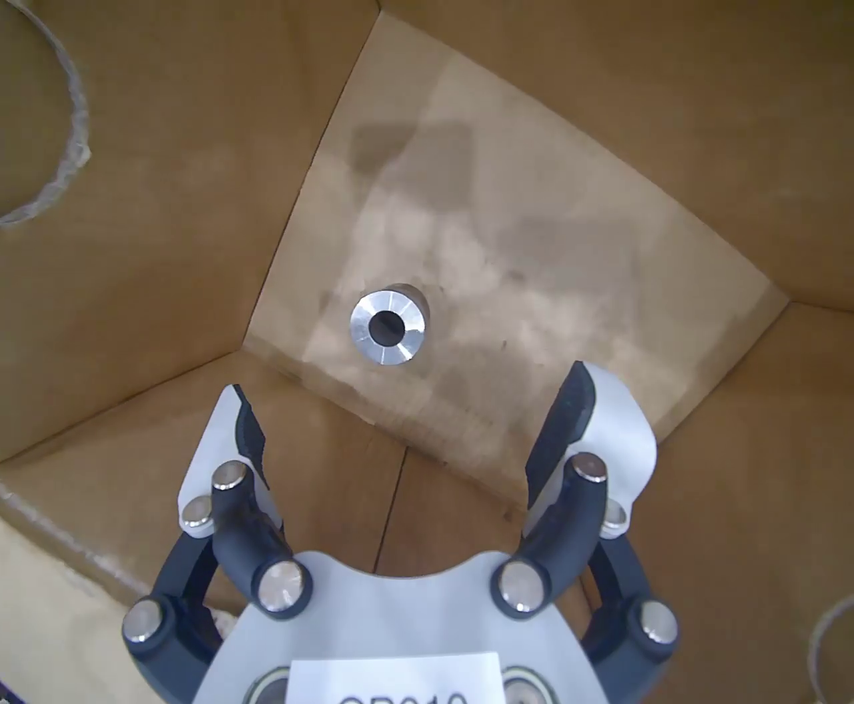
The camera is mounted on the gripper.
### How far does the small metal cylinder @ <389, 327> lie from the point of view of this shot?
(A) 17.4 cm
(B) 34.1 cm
(A)

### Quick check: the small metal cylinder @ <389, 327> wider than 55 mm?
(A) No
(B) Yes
(A)

